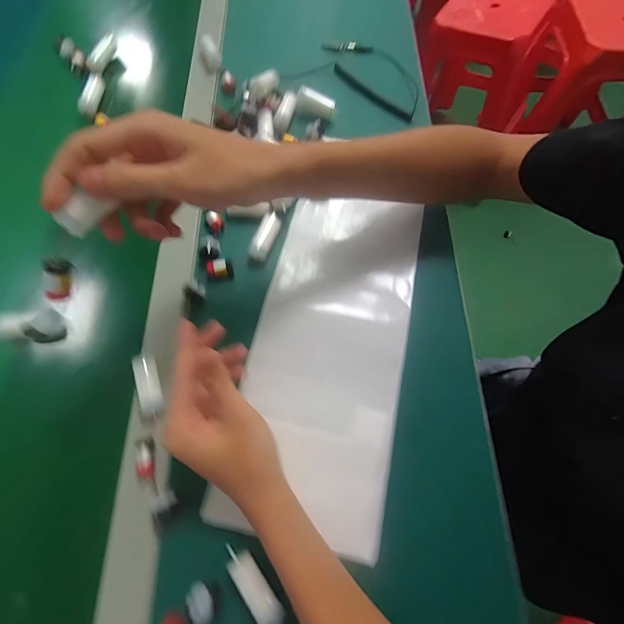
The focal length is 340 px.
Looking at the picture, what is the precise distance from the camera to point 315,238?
1.239 feet

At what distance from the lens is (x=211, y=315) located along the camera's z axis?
352 millimetres

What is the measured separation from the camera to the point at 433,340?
0.393m

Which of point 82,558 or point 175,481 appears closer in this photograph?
point 175,481

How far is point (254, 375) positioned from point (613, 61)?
53.28 inches

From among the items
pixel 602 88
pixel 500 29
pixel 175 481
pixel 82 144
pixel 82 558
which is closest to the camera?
pixel 82 144

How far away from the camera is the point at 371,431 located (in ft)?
1.045

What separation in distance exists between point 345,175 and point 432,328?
20.9 cm

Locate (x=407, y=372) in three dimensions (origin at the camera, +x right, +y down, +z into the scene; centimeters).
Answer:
(11.1, 7.0, 39.2)

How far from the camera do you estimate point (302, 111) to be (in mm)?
450

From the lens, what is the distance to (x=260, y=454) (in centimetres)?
25.2

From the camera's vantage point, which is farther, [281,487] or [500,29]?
[500,29]

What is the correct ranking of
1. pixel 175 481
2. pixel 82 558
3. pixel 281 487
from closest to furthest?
pixel 281 487
pixel 175 481
pixel 82 558

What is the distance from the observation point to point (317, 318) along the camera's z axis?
14.16 inches

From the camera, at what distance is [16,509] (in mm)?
380

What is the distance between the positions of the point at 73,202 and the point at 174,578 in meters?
0.287

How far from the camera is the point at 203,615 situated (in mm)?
246

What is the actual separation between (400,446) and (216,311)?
24.9 centimetres

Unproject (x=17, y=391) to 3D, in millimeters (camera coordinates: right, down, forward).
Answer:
(-391, 106, 448)

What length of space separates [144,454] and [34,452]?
256 millimetres

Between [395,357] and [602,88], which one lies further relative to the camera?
[602,88]

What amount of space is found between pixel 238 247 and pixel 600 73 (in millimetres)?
1255

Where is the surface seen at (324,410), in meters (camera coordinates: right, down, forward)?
(0.012, 0.093, 0.322)
